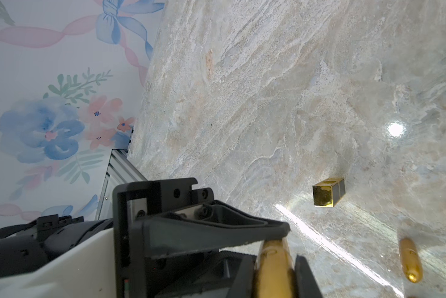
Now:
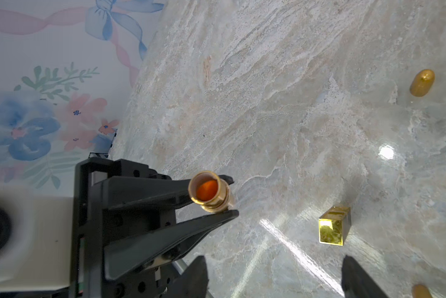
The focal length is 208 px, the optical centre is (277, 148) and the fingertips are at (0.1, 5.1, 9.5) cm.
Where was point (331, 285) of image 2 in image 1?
[329, 246]
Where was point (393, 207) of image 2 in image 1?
[381, 174]
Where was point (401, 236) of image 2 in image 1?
[389, 199]
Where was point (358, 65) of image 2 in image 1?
[345, 47]
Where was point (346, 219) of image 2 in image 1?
[337, 186]
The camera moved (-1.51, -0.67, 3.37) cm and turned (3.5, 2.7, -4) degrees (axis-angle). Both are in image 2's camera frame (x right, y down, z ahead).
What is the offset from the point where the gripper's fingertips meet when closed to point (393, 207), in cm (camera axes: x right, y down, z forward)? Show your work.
Same point in image 1: (381, 174)
Lens distortion: small
Without the rotation = (381, 174) rotated by (-3.5, -2.7, 4) degrees = (368, 193)
Shift in x = 368 - 393 = -25 px
Pixels from centre = 368 - 277 = 91 px
Depth = (focal length · move right - pixels from centre · move ahead) / shift = (208 · (-1.51) - 91 · 3.37) / (-25) = (-314.08 - 306.67) / (-25) = -620.75 / (-25) = 24.8 cm
Right of the camera ≈ 13.9 cm
Down from the camera ≈ 6.6 cm
From the fingertips = (right, down, depth) - fingertips = (13.9, 6.6, 24.8) - (0.1, 5.1, 9.5) = (13.8, 1.5, 15.3) cm
Between the fingers? no
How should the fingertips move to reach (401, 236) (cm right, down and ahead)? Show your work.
Same point in image 1: (389, 199)
Lens distortion: small
Without the rotation = (389, 199) rotated by (-3.5, -2.7, 4) degrees = (374, 219)
Shift in x = 374 - 401 = -27 px
Pixels from centre = 374 - 277 = 97 px
Depth = (focal length · move right - pixels from centre · move ahead) / shift = (208 · (-1.51) - 97 · 3.37) / (-27) = (-314.08 - 326.89) / (-27) = -640.97 / (-27) = 23.7 cm
Right of the camera ≈ 14.3 cm
Down from the camera ≈ 9.4 cm
From the fingertips = (right, down, depth) - fingertips = (14.3, 9.4, 23.7) - (0.1, 5.1, 9.5) = (14.2, 4.3, 14.2) cm
Between the fingers? no
